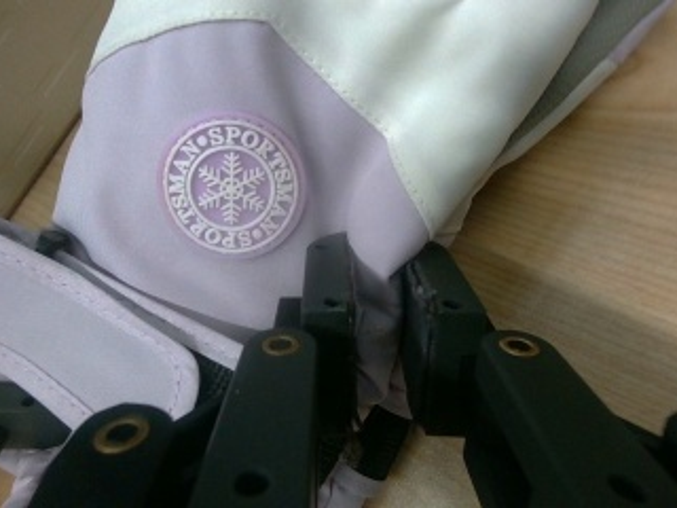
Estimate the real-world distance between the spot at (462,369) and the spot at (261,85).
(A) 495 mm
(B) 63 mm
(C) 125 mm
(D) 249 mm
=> B
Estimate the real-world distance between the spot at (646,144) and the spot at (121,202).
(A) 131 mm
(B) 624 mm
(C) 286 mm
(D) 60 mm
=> A
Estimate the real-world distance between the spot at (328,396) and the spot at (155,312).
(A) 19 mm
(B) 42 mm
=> B
